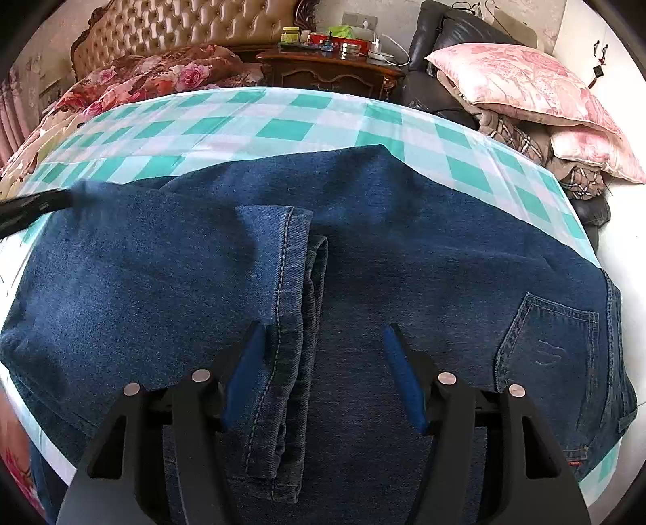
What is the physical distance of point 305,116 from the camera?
0.285 meters

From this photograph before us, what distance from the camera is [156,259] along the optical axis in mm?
132

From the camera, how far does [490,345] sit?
12.0 centimetres

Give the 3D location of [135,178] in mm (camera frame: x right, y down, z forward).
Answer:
(-207, -98, 201)

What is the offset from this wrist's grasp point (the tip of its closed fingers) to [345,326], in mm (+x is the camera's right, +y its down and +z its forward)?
(10, -7, -5)

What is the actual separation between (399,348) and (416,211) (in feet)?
0.375

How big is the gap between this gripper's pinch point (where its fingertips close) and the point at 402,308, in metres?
0.044

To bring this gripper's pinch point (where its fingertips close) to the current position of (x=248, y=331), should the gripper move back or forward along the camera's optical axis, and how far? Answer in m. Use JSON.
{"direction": "back", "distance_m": 0.024}

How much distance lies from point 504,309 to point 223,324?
0.171 m

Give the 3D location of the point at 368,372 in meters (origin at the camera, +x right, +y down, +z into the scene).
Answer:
(0.022, 0.051, 0.113)

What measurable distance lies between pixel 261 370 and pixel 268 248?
63 mm

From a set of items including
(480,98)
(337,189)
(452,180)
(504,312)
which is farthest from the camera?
(480,98)

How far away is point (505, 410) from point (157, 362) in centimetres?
15.3

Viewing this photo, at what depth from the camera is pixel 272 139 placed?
0.244 meters

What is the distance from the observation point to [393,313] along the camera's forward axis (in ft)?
0.423

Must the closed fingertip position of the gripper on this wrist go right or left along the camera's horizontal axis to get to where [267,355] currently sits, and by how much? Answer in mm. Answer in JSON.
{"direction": "left", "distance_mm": 27}

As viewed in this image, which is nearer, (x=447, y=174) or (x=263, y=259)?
(x=263, y=259)

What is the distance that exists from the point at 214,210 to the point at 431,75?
3.357 feet

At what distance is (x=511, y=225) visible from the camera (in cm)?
16.8

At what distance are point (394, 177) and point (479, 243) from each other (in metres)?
0.083

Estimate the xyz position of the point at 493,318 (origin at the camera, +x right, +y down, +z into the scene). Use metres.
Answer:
(0.107, 0.032, 0.128)

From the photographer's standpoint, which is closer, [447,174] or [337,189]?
[337,189]

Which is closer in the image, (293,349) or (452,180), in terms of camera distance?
(293,349)

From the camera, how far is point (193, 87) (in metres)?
0.667

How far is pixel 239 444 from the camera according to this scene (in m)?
0.088

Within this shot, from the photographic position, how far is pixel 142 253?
133 mm

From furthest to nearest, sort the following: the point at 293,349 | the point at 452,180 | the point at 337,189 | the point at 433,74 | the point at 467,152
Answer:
1. the point at 433,74
2. the point at 467,152
3. the point at 452,180
4. the point at 337,189
5. the point at 293,349
